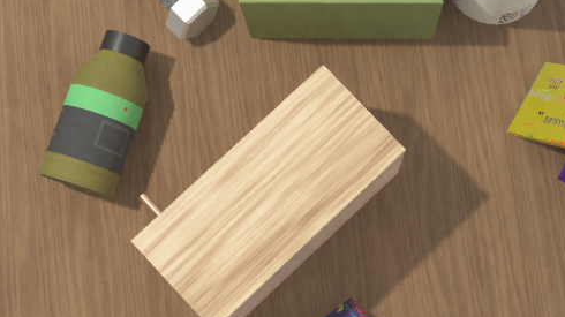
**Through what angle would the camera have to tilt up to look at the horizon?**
about 80°

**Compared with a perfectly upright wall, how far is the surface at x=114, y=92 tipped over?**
about 65°

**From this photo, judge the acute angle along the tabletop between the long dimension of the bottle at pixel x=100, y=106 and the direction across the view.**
about 72°

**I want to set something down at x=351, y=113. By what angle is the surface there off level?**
about 0°

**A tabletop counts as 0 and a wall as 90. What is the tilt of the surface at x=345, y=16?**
about 90°

